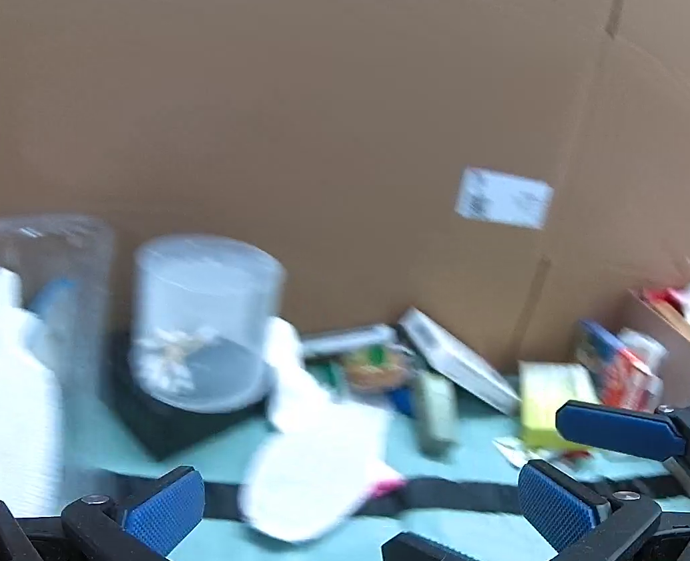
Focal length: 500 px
Input: Estimate how far from the lens the spot at 276,97 is.
Output: 13.7 in, roughly.
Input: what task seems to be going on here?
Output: it looks like a robot gripper is working over a table of assorted items, maybe to pick up or sort them, though nothing is clearly being held yet.
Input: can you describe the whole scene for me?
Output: a slightly blurry view shows a light teal surface with a black strip across it and brown cardboard standing behind. on it are a clear round container, some white cloth-like material, and a mix of small boxes and packages toward the right. black gripper parts with blue textured pads show along the bottom and right edges.
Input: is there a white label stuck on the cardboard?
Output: yes, there's a white label on the brown cardboard at the back.
